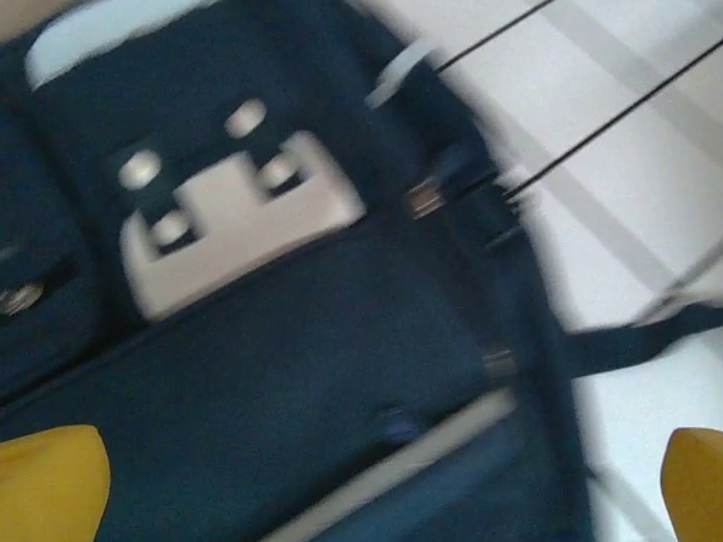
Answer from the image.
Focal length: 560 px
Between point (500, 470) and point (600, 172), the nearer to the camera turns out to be point (500, 470).
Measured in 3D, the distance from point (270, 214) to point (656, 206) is 23 centimetres.
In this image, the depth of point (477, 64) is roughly 37 centimetres.
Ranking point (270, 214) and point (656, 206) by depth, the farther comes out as point (656, 206).
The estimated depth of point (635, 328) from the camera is 30 centimetres.
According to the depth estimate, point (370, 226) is 26 centimetres from the camera.
